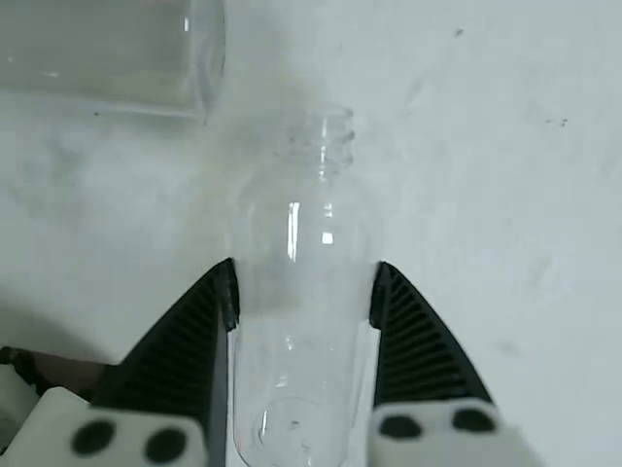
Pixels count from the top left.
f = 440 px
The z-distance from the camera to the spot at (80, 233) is 17.8 cm.
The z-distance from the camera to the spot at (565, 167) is 15.7 cm.
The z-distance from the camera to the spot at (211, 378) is 9.2 cm.
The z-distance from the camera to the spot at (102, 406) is 7.9 cm.
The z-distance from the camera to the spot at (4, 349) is 21.5 cm.
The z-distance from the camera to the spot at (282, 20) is 14.1 cm.
